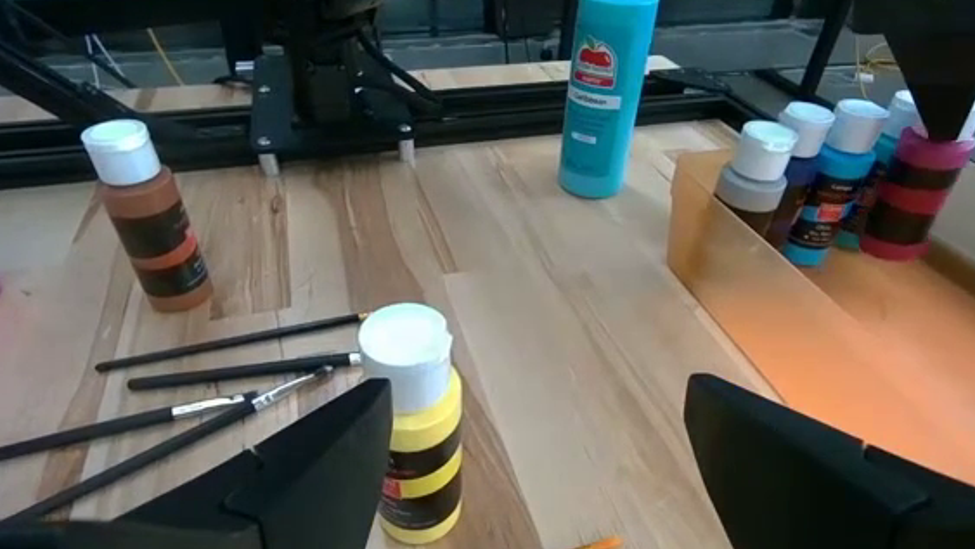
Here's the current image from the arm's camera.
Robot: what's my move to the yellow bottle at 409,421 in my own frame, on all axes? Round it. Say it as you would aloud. Left by four centimetres, down by four centimetres, forward by five centimetres
